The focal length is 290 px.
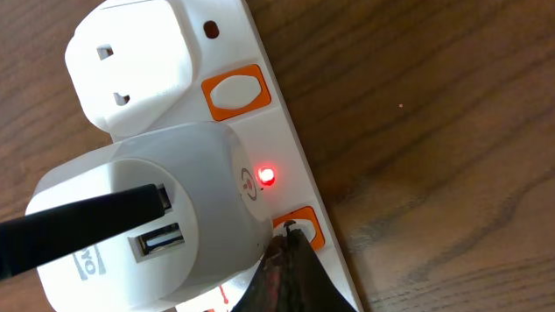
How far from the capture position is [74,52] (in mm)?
103

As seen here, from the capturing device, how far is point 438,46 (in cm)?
10.9

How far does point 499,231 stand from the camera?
0.109 metres

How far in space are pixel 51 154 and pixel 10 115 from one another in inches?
1.27

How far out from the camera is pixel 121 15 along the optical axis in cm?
10.0

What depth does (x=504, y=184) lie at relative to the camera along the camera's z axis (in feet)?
0.353

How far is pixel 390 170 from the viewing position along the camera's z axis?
0.115 metres

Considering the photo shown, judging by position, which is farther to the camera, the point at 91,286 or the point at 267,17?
the point at 267,17

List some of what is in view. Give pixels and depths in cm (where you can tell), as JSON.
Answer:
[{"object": "red indicator light", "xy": [265, 176], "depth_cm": 9.9}, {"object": "white power strip", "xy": [279, 129], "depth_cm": 10.2}, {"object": "white USB adapter", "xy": [216, 204], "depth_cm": 6.9}, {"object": "black charger cable", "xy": [76, 226]}]

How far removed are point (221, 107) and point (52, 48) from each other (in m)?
0.108

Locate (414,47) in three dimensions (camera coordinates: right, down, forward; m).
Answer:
(0.053, -0.042, 0.110)

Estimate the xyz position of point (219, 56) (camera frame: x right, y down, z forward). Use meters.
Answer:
(-0.020, -0.035, 0.099)

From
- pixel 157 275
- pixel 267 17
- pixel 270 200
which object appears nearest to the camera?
pixel 157 275

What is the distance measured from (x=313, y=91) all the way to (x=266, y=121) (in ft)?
0.096

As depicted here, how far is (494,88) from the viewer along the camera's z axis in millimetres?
106

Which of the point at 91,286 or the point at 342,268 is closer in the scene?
the point at 91,286

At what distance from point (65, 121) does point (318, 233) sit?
0.445 feet

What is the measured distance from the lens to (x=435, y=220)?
11.3 centimetres
